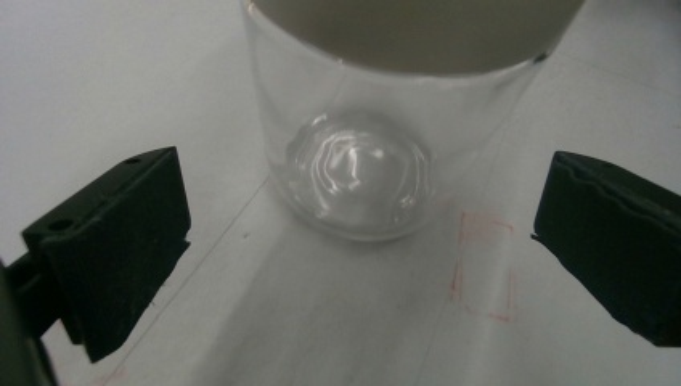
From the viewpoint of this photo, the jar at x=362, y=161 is 17 centimetres away.
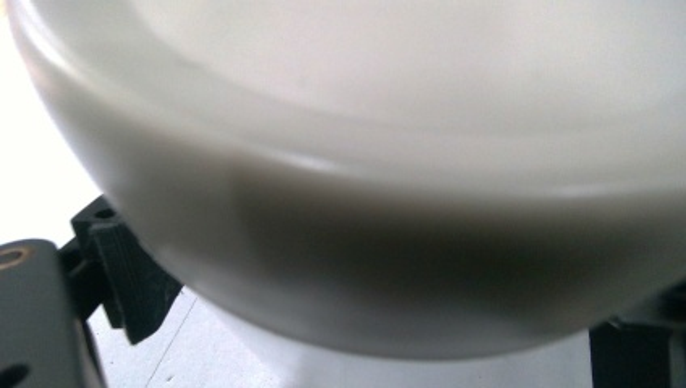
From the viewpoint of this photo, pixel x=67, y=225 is 21 centimetres away.
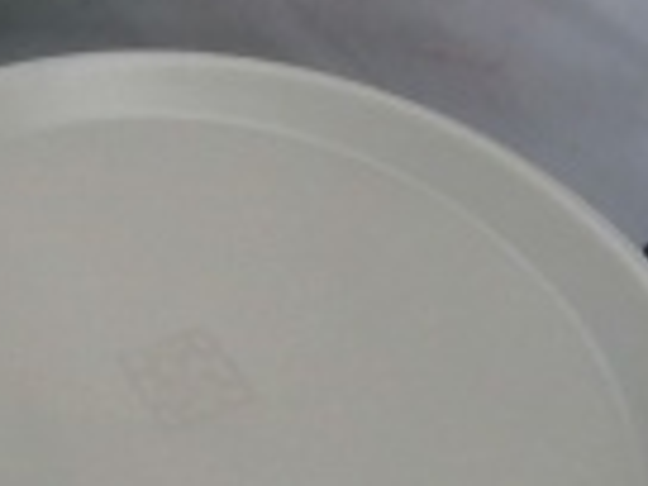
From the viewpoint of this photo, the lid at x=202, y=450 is 7 centimetres away.
